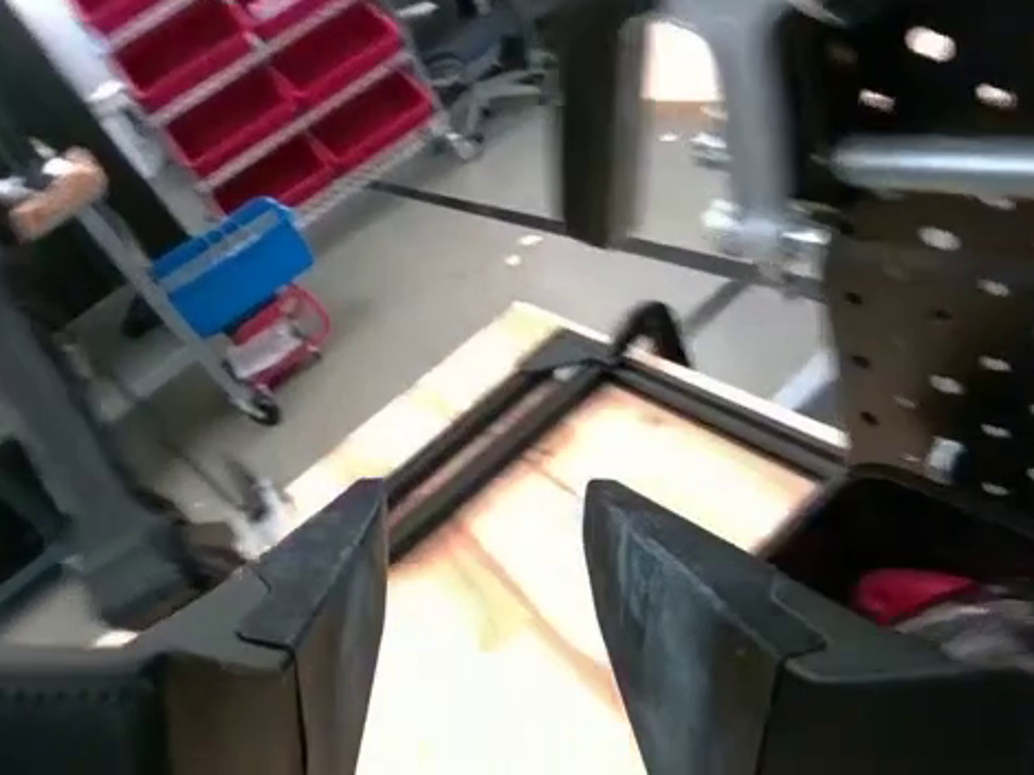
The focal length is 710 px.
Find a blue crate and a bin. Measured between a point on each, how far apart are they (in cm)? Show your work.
Blue crate: at (232, 260), depth ≈ 245.1 cm
Bin: at (947, 577), depth ≈ 22.7 cm
Offset in the image plane ≈ 95.4 cm
Depth offset = 245.1 − 22.7 = 222.4 cm
Straight-line distance = √(offset in the image plane² + depth offset²) = √(95.4² + 222.4²) = 242.0 cm
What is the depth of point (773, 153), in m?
0.166
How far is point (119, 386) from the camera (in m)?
2.558
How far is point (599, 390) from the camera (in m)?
0.603
